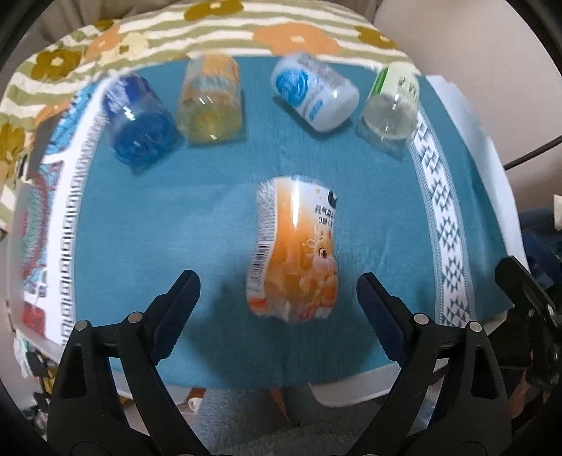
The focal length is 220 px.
### Making a two-panel strip of the blue cup at (140, 126) and the orange cartoon-label cup at (293, 253) arranged as they are in the photo, which panel goes on the left, the orange cartoon-label cup at (293, 253) or the blue cup at (140, 126)?
the blue cup

### If the white-blue cup at (314, 94) and the yellow-orange cup at (210, 105) traded places in a tray, with the white-blue cup at (314, 94) moving to where the yellow-orange cup at (210, 105) is, which way in the image would the white-blue cup at (314, 94) move, left or right?
left

### In the camera image, the white-blue cup at (314, 94) is absent from which side of the yellow-orange cup at (210, 105): right or left?
left

### Is the list [the blue cup at (140, 126), the orange cartoon-label cup at (293, 253)] already sorted by image x from largest to smallest, with x growing rightward?
no

